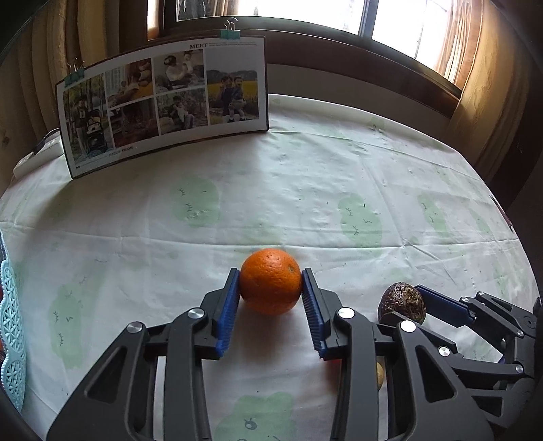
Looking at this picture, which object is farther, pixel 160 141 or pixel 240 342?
pixel 160 141

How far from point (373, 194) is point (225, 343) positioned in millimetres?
208

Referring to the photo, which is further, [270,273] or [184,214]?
[184,214]

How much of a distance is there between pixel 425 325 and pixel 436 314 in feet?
0.060

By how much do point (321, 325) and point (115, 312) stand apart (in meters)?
0.134

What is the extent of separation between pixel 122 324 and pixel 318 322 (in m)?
0.125

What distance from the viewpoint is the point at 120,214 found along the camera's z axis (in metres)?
0.160

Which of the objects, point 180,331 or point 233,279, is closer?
point 180,331

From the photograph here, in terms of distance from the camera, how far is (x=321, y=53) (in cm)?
45.9

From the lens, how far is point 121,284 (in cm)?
12.0

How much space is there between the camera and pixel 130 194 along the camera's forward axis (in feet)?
0.582

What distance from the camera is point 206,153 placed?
0.229 m

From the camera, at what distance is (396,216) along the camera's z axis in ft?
0.633

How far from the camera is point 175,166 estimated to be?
210 millimetres

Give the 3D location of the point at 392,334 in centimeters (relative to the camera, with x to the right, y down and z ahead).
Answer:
(5.1, 4.7, 6.7)

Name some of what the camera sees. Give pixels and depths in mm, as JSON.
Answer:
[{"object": "orange", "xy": [270, 286], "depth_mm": 105}]

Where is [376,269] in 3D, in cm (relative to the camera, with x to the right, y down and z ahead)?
(8.7, 3.9, 15.1)

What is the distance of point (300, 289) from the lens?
0.112 meters
